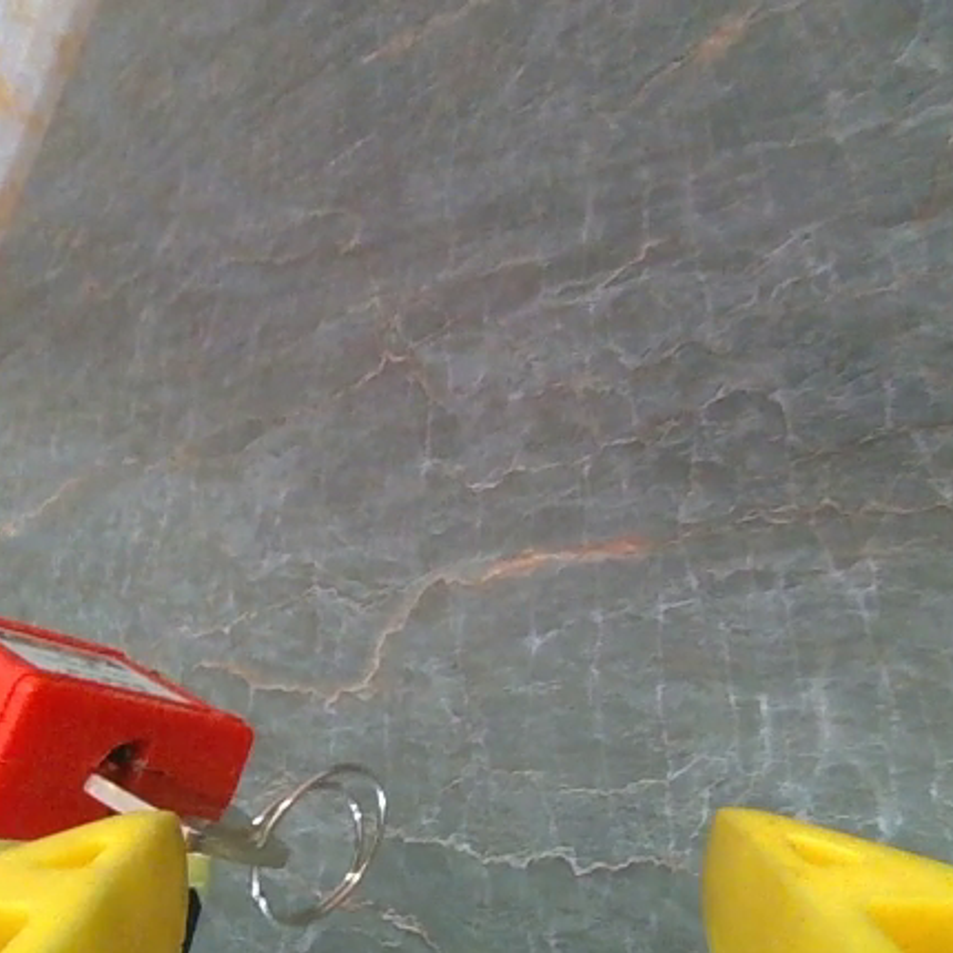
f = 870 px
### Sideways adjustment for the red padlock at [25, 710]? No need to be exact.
The left-right offset of the red padlock at [25, 710] with respect to the end effector is 5 cm left.

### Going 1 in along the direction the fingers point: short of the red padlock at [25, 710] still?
No

